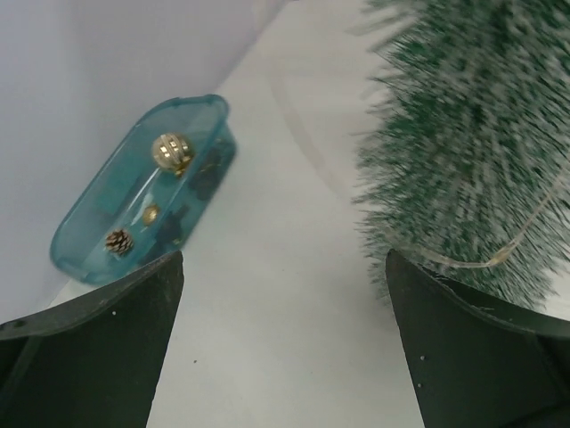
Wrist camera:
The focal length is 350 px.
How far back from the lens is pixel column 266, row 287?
The depth is 44.6 cm.
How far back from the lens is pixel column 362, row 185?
The depth is 46.7 cm.
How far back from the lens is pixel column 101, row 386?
The depth is 8.4 cm.
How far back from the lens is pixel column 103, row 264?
The depth is 60.8 cm.
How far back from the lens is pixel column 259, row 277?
The depth is 45.9 cm.
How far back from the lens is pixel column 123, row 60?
The depth is 64.4 cm.
